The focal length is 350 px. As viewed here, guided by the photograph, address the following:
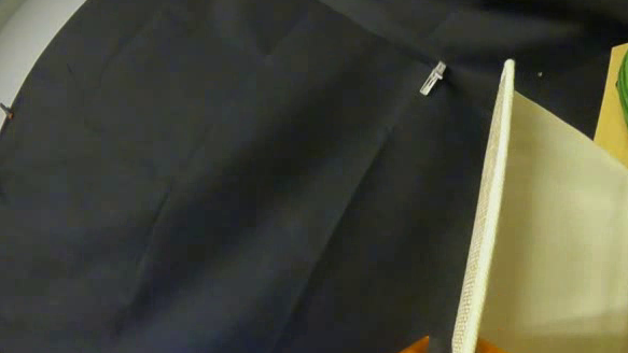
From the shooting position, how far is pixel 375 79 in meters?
0.93

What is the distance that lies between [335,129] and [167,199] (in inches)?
18.49

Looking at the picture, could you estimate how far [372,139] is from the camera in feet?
3.00

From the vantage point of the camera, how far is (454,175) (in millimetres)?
924

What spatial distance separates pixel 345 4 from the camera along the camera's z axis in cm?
89.6

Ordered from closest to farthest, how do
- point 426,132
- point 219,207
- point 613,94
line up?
point 613,94, point 219,207, point 426,132

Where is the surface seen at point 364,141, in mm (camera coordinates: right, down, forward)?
(129, -104, 912)

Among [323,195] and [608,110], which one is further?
[323,195]

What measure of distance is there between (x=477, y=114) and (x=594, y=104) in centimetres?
35.4

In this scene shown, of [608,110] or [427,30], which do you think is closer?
[608,110]

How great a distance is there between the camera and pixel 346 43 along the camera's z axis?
0.93 meters

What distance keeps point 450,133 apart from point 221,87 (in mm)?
648

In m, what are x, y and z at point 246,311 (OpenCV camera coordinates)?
(-0.192, 0.361, 0.806)

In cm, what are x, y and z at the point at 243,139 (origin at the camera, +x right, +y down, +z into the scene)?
(-17.9, -10.3, 86.6)

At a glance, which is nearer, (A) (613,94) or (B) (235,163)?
(A) (613,94)

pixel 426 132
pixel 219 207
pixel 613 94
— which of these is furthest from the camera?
pixel 426 132

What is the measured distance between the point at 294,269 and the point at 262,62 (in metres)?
0.60

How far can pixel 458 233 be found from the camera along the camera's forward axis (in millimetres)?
898

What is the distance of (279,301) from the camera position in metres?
0.82

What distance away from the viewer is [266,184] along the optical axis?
860 millimetres

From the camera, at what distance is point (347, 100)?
913 millimetres

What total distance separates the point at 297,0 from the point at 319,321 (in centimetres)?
98.5

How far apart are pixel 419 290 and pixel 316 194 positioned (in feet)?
1.31
